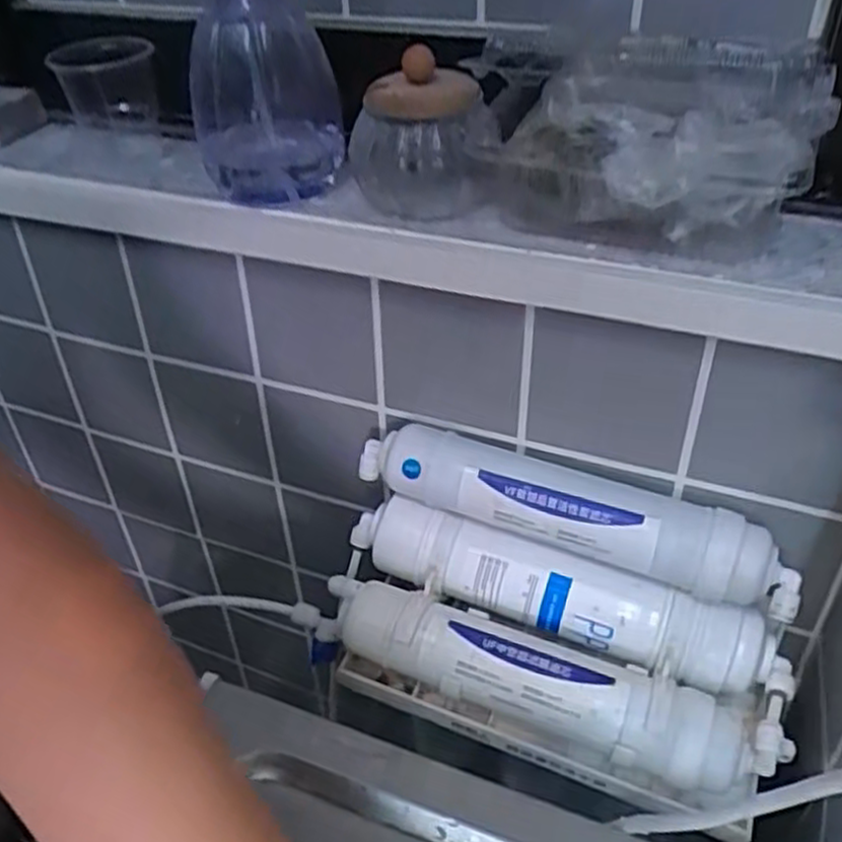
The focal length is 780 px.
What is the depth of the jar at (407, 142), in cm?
44.1
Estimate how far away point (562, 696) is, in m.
0.429
